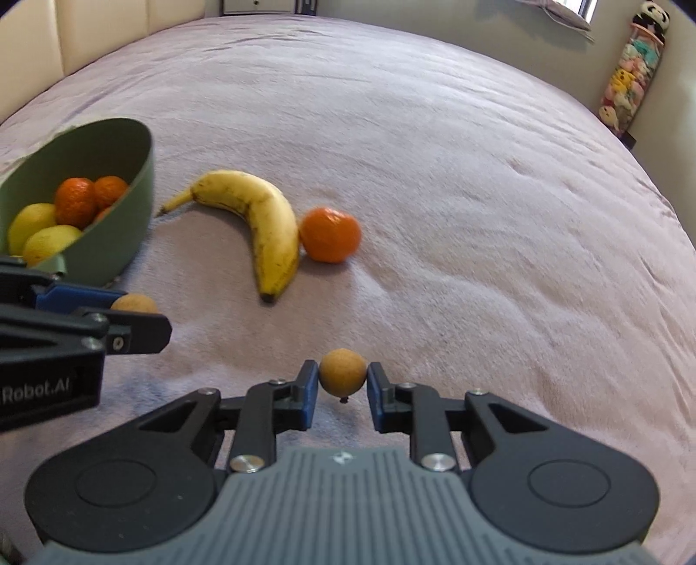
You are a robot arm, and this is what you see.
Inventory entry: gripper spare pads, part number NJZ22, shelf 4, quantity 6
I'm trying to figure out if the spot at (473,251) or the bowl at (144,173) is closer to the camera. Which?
the bowl at (144,173)
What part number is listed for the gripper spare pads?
Part number NJZ22
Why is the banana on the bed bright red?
The banana isn't red; it is yellow with some dark marks.
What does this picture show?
A dark robotic gripper holds a small round tan fruit above a pale bedspread, with a banana, an orange fruit and a green bowl of fruit nearby and part of another gripper at the left.
